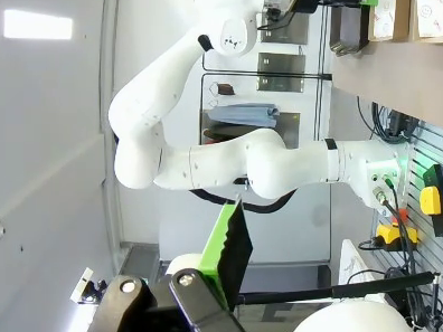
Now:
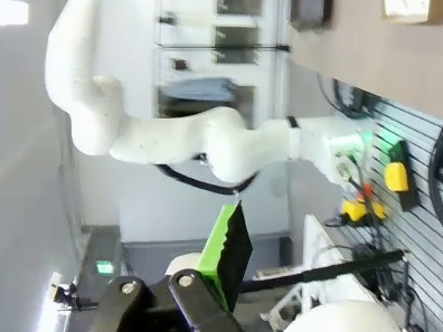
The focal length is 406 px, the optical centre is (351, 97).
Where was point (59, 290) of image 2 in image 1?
[89, 284]
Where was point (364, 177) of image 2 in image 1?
[399, 201]
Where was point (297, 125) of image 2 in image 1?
[335, 147]
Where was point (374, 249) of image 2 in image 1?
[406, 273]
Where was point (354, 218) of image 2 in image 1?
[387, 241]
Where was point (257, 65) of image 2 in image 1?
[301, 93]
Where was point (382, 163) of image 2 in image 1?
[417, 188]
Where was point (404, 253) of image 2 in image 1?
[434, 275]
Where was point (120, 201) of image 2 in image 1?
[159, 220]
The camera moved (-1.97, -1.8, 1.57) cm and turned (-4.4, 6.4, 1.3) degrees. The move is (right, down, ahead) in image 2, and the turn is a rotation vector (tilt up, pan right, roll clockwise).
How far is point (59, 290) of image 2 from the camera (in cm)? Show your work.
Match in image 1: (89, 284)
Lens distortion: too large to triangulate
Depth by eye ≈ 47.8 cm
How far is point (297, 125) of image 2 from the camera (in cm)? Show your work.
Match in image 1: (335, 147)
Lens distortion: small
Without the rotation = (335, 147) rotated by (4.4, -6.4, -1.3) degrees = (290, 117)
Disparity in y = 117 - 125 = -8 px, too small to triangulate
Depth by eye ≈ 100.9 cm
